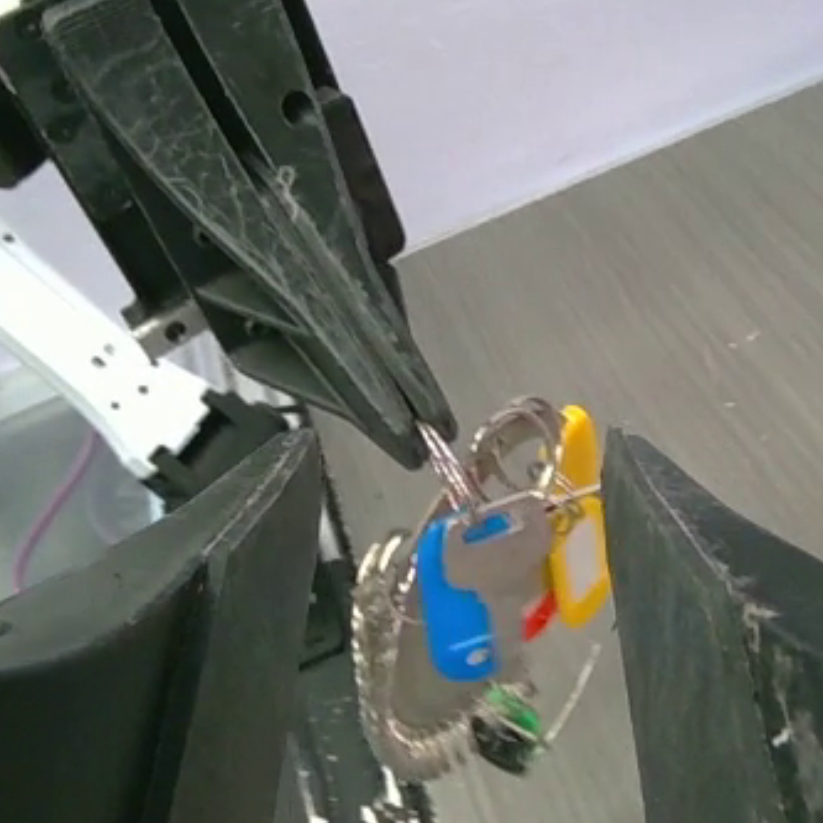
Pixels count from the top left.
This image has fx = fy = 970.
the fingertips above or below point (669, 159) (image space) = Below.
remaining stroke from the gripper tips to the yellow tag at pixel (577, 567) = 2.2 cm.
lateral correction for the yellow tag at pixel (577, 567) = Right.
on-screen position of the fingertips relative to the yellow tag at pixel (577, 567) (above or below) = Above.
